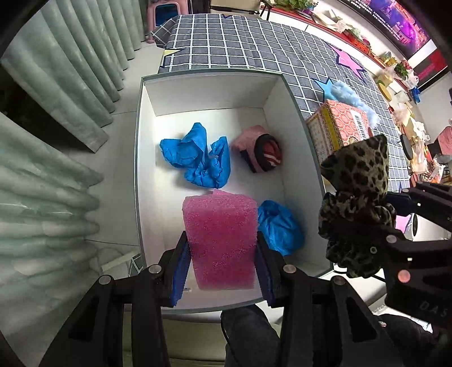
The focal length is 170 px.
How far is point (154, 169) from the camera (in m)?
0.248
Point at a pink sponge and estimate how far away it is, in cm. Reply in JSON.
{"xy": [221, 240], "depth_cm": 10.2}
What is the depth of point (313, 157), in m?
0.186
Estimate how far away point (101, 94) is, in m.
0.642
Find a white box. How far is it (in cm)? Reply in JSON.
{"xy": [203, 93], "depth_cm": 23.7}
